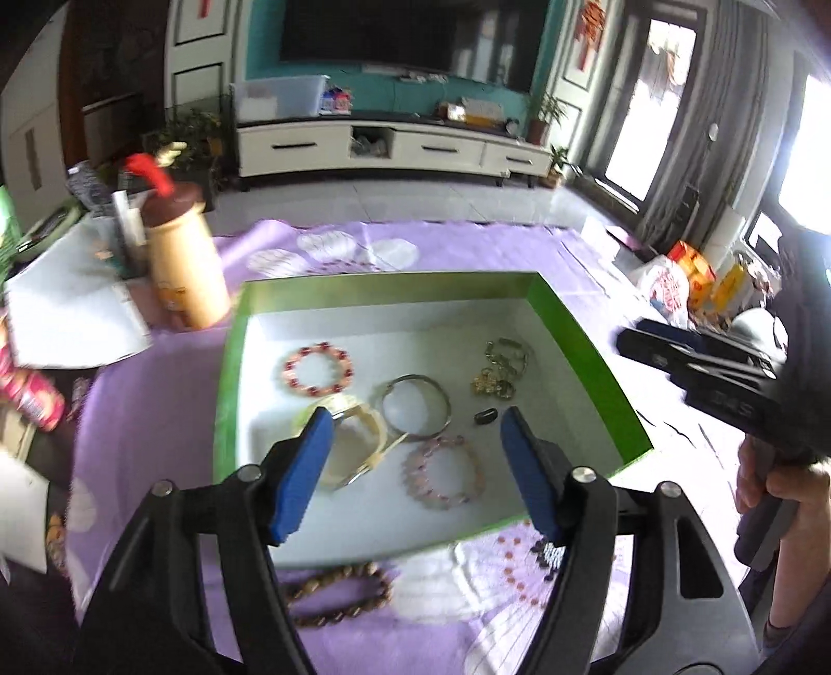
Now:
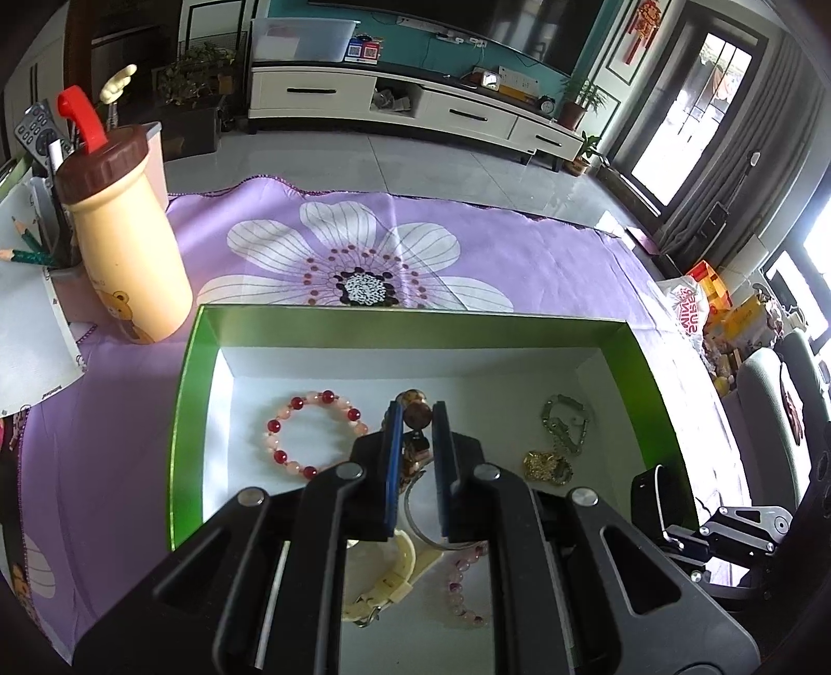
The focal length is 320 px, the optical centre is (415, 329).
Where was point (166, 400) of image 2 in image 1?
[213, 361]
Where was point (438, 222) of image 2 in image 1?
[402, 237]
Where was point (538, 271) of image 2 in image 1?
[485, 262]
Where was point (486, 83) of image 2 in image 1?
[453, 116]
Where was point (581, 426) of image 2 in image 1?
[522, 359]
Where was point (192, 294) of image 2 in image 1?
[229, 296]
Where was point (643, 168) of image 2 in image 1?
[614, 169]
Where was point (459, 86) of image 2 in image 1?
[428, 123]
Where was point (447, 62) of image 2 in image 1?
[414, 102]
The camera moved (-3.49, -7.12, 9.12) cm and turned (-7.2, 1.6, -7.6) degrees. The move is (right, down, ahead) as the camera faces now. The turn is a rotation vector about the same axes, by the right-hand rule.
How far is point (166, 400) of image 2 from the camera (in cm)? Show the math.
Same point in image 1: (213, 361)
Lens distortion: too large to triangulate
Depth by eye ≈ 15.2 cm
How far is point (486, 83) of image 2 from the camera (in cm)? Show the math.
Same point in image 1: (453, 116)
Lens distortion: too large to triangulate
Depth by eye ≈ 143.9 cm
